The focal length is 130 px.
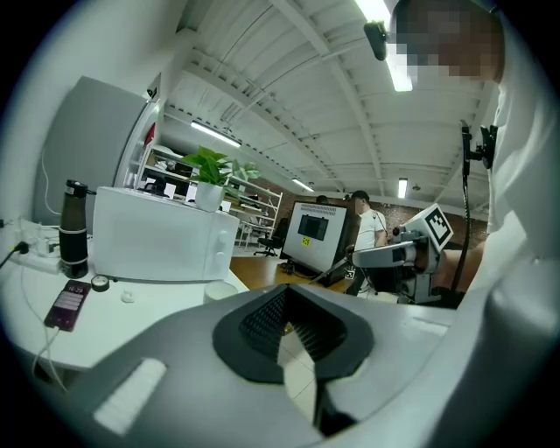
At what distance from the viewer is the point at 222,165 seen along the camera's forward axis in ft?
1.348

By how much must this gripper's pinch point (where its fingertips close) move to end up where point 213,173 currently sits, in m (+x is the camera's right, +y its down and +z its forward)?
(-0.217, -0.202, 0.247)

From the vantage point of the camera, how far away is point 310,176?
14.831 feet

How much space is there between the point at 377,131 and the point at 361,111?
695 millimetres

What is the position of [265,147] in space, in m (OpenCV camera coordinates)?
(-0.483, -2.157, 3.444)

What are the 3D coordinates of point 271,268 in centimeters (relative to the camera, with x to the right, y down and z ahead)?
(-7.0, 29.1, 82.4)

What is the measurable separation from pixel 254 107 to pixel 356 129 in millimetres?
1896

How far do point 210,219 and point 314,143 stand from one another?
10.423 feet

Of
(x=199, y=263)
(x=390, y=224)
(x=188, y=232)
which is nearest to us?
(x=188, y=232)

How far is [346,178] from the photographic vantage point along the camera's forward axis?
12.812 ft

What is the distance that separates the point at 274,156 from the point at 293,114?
188.1cm

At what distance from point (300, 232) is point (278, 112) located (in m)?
2.438

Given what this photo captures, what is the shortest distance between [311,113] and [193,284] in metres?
2.759

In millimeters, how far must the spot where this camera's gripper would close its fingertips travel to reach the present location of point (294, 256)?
819

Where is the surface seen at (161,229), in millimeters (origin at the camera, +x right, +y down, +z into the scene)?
(-343, 19, 297)

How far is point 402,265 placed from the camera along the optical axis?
17.1 cm

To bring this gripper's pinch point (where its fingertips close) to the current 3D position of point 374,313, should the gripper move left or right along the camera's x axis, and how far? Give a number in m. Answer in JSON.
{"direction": "right", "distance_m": 0.038}

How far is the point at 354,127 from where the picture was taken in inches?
74.77

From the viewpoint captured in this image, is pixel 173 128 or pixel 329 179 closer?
pixel 173 128

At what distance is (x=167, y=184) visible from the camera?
1935 mm

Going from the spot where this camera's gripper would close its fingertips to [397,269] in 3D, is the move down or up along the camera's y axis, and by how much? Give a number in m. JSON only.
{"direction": "down", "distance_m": 0.026}

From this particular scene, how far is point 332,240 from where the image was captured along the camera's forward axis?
0.742 m

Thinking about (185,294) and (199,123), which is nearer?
(185,294)

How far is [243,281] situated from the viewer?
0.567 meters

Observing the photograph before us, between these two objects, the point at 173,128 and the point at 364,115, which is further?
the point at 173,128

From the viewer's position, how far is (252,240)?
3.688 meters

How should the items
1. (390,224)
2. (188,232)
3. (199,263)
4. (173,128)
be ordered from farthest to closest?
(390,224)
(173,128)
(199,263)
(188,232)
